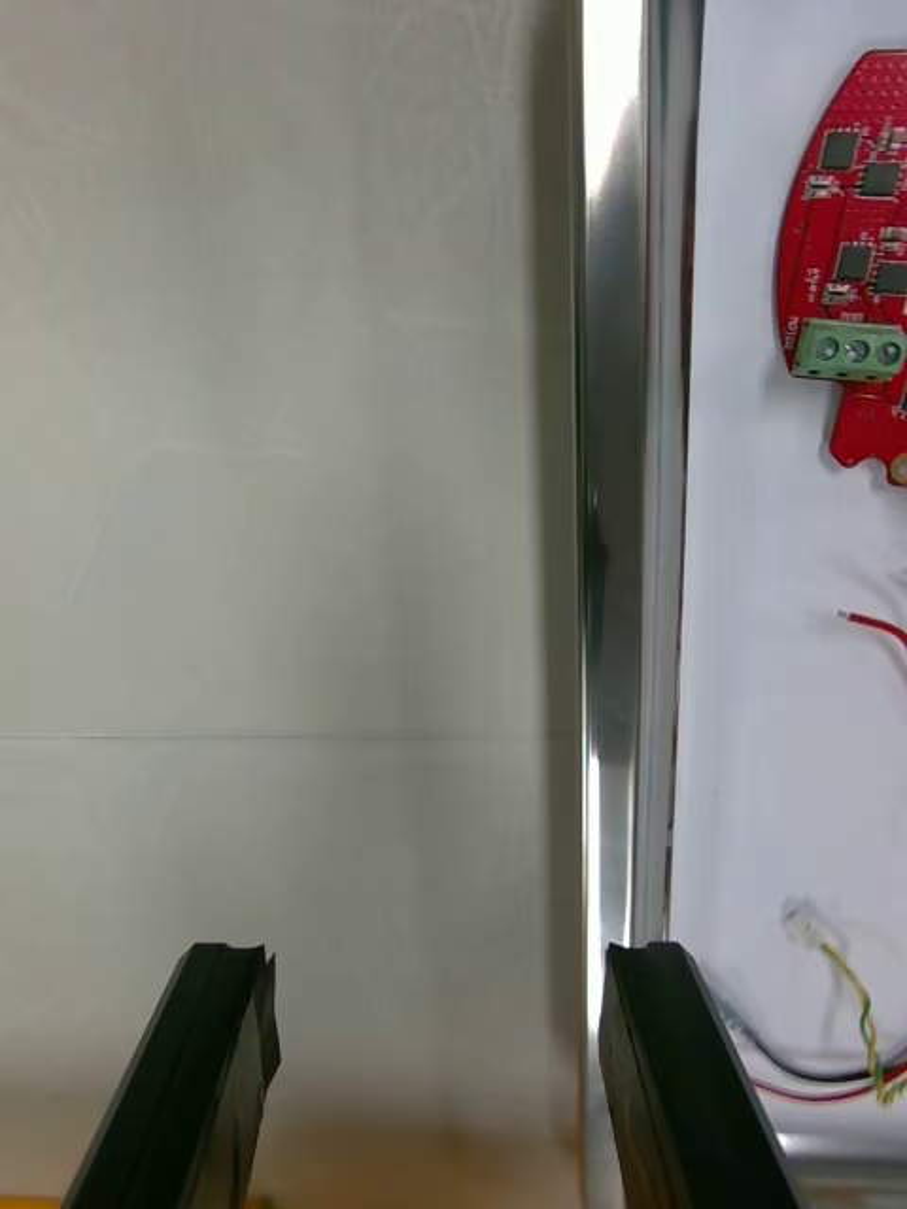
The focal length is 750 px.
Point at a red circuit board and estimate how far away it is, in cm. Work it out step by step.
Position in the image: (868, 267)
Endpoints: (840, 85), (840, 463)
Span in pixels = 463 - 85 = 378 px
Physical span: about 6.8 cm
Depth = focal length * physical span / span in pixels = 750 * 6.8 / 378 = 13.5 cm
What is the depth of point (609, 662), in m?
0.17
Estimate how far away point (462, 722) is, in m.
0.18
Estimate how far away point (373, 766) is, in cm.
18.6
